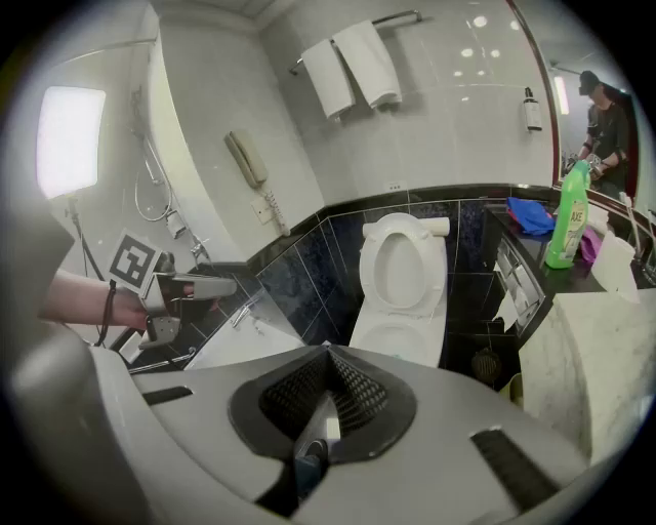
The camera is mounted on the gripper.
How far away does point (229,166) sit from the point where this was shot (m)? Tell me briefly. Point (229,166) has a depth from the camera of 0.422 m.
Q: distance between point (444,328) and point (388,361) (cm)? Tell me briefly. Point (444,328) and point (388,361) are 70.8 cm apart.
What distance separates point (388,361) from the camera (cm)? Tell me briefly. From the lens, point (388,361) is about 7.7 cm away.
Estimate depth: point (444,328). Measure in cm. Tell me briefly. From where the picture was taken, point (444,328) is about 55.6 cm away.
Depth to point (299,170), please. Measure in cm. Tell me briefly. Looking through the camera, point (299,170) is about 70.5 cm away.
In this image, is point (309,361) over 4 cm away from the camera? yes
